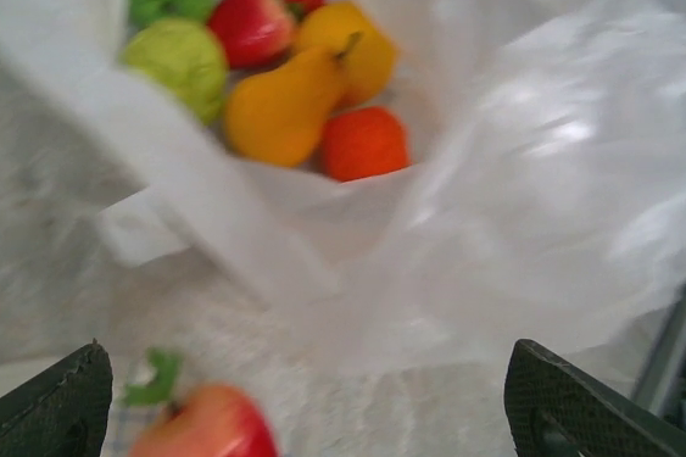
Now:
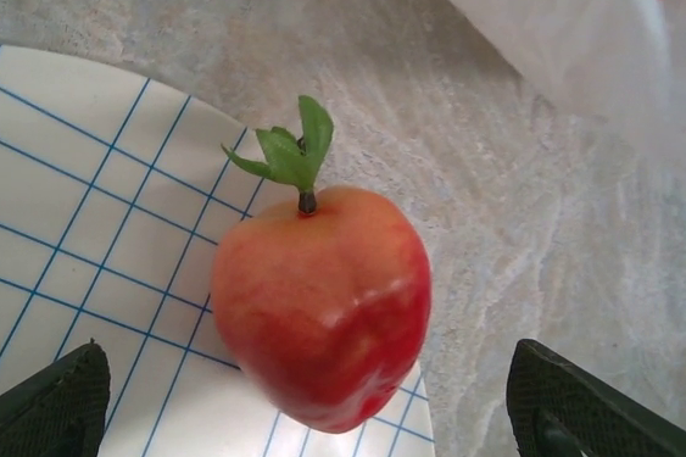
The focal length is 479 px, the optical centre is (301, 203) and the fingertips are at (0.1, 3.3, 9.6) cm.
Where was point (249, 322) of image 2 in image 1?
out of view
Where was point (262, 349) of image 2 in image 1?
out of view
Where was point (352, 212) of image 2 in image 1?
[200, 405]
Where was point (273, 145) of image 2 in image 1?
[146, 378]
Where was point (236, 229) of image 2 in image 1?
[135, 441]
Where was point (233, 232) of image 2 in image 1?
[133, 443]
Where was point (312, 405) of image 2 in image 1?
out of view
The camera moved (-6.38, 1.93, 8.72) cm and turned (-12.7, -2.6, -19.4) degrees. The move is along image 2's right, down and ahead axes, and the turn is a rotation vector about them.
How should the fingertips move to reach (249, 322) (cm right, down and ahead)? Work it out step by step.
In image 1: out of view, so can't triangulate
Depth by eye: about 11.3 cm
Right of the camera = (x - centre x) * depth / focal length = (249 - 301) * 11.3 / 479 = -1.2 cm
Down from the camera = (y - centre y) * depth / focal length = (322 - 203) * 11.3 / 479 = 2.8 cm
From the fingertips = (right, down, depth) - fingertips = (-1.2, 2.8, 11.3) - (0.1, 3.3, 9.6) = (-1.3, -0.5, 1.7) cm
Between the fingers? no
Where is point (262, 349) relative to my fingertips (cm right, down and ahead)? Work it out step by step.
In image 1: out of view, so can't triangulate
Depth by eye: about 11.2 cm
Right of the camera = (x - centre x) * depth / focal length = (262 - 301) * 11.2 / 479 = -0.9 cm
Down from the camera = (y - centre y) * depth / focal length = (349 - 203) * 11.2 / 479 = 3.4 cm
From the fingertips = (right, down, depth) - fingertips = (-0.9, 3.4, 11.2) - (0.1, 3.3, 9.6) = (-1.0, 0.1, 1.6) cm
Between the fingers? maybe
